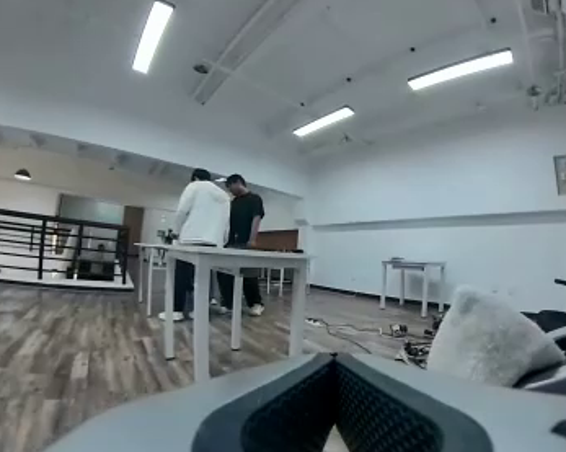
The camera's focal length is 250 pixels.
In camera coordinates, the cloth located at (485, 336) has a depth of 11.2cm.
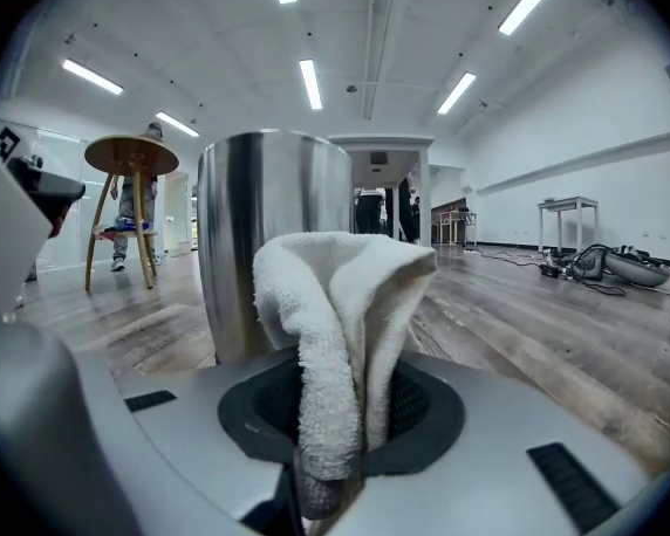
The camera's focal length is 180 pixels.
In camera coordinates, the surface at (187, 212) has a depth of 427.4cm.
